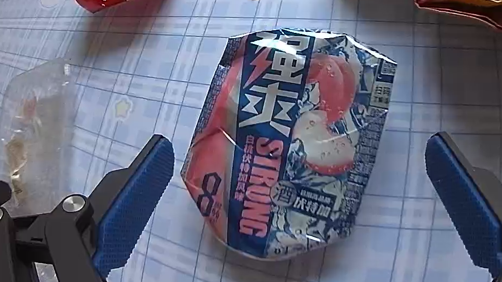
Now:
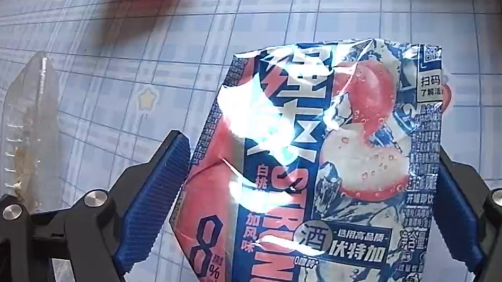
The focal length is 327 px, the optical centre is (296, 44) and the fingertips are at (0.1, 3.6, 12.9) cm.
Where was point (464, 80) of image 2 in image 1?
[397, 107]
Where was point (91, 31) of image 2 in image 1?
[76, 42]
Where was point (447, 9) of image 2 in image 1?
[388, 41]
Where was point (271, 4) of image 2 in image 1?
[233, 30]
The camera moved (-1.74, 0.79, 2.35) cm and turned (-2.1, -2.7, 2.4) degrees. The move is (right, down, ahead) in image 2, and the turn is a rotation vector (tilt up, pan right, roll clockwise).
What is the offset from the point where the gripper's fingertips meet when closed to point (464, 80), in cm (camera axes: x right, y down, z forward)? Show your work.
Same point in image 1: (397, 107)
Lens distortion: too large to triangulate
Estimated depth ≈ 14.0 cm
Right of the camera ≈ 8.0 cm
Down from the camera ≈ 1.7 cm
From the fingertips = (right, down, depth) - fingertips = (8.0, 1.7, 14.0) - (0.1, 3.6, 12.9) = (7.9, -1.9, 1.1) cm
Would the fingertips close on that exact spot? no
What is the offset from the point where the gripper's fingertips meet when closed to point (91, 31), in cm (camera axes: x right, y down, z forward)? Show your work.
Same point in image 1: (76, 42)
Lens distortion: too large to triangulate
Estimated depth ≈ 23.7 cm
Right of the camera ≈ -17.3 cm
Down from the camera ≈ -1.1 cm
From the fingertips = (right, down, depth) - fingertips = (-17.3, -1.1, 23.7) - (0.1, 3.6, 12.9) = (-17.4, -4.7, 10.8) cm
Would the fingertips close on that exact spot? no
